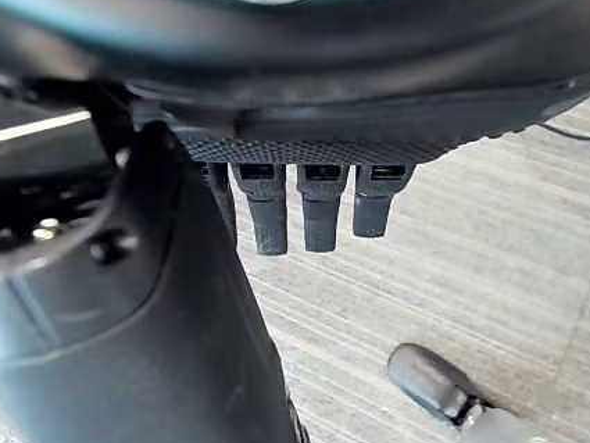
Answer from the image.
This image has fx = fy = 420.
Question: does the spot at (365,107) sit further than 0.14 metres away from the lens
Answer: No

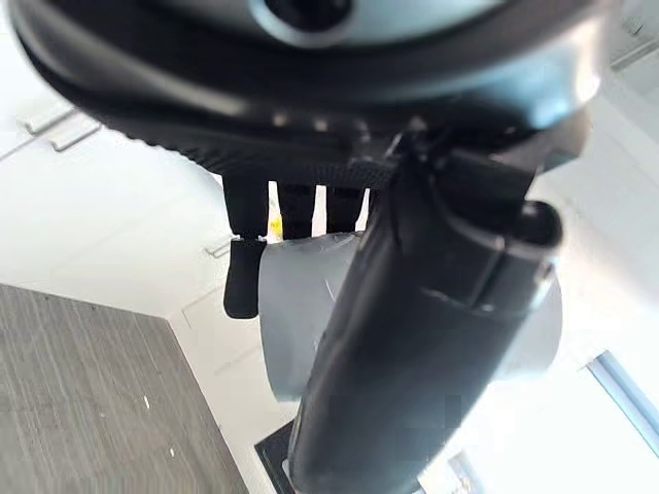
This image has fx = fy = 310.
Question: does the spot at (318,309) sit further than 0.3 metres away from the lens
Answer: No

